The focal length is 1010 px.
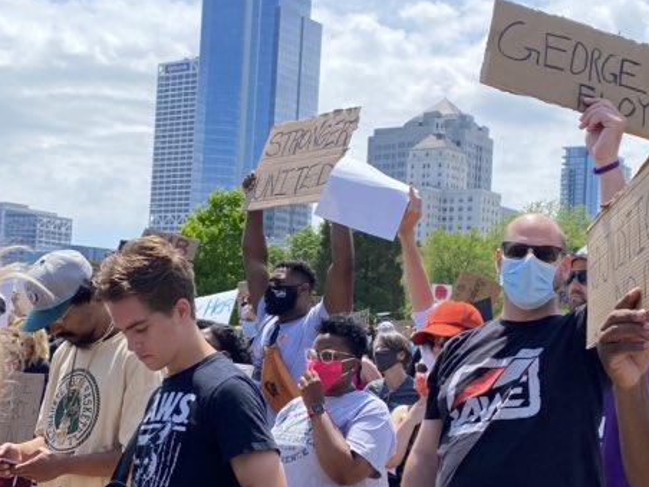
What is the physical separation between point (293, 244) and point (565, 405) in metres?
63.8

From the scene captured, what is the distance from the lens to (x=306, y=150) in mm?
7011

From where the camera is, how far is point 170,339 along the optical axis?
3.37 m

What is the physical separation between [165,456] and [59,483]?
3.53 ft

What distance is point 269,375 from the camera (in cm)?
548

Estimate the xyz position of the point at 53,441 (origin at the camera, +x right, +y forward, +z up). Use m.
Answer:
(-1.11, 4.10, -0.81)

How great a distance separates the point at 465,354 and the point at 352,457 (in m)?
1.04

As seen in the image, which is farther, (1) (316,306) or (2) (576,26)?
(1) (316,306)

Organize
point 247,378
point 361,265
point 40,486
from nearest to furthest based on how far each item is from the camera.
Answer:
point 247,378 → point 40,486 → point 361,265

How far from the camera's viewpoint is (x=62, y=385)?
418 cm

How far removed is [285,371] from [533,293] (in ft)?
6.59

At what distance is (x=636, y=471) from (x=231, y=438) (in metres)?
1.22

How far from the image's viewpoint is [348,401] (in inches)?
196

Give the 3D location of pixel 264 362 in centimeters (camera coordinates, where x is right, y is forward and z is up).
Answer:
(-33, 561, -66)

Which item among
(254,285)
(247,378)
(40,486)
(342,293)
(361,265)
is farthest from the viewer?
(361,265)

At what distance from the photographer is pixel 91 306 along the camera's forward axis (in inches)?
161

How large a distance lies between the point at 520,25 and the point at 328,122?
3.07 m

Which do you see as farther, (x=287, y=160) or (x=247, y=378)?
(x=287, y=160)

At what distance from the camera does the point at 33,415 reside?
4.45 m

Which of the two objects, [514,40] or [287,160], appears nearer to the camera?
[514,40]

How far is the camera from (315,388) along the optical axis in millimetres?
4676

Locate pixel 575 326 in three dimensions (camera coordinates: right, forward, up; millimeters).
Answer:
(888, 3622, -297)

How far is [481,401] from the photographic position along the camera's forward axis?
3.62m
